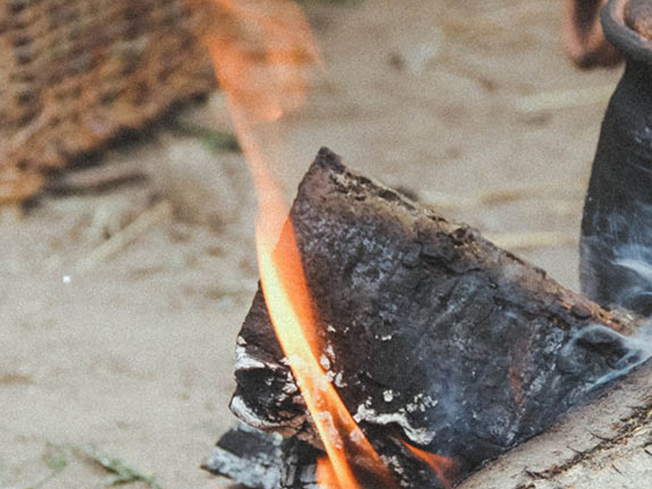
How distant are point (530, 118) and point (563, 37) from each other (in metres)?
1.85

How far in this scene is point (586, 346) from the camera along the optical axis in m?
2.14

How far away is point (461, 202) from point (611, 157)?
80.0 inches

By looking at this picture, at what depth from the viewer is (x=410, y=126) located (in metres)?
5.27

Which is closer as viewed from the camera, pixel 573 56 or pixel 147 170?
pixel 573 56

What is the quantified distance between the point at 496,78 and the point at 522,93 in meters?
0.17

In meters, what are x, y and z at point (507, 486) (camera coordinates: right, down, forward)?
(0.22, 0.30, 1.88)

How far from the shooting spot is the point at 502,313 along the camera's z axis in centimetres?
216

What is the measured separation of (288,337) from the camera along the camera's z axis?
2.23 metres

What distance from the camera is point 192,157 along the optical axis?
4.98m

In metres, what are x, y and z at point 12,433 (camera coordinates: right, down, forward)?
(-0.67, 0.41, 3.34)

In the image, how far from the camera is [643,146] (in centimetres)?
260

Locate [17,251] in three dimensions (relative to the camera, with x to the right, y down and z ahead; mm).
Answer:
(-868, 22, 4406)

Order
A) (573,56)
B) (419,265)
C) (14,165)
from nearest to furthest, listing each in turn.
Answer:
(419,265)
(573,56)
(14,165)

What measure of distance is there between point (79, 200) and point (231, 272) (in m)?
0.75

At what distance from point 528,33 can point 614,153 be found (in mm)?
3440

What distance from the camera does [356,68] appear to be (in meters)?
5.78

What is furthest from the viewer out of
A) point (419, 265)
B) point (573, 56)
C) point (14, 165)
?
point (14, 165)

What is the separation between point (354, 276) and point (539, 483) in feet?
1.53

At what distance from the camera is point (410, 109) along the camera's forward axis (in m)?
5.40

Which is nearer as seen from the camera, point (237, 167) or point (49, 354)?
point (49, 354)

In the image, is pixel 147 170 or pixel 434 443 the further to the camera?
pixel 147 170

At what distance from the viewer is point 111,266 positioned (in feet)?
14.2
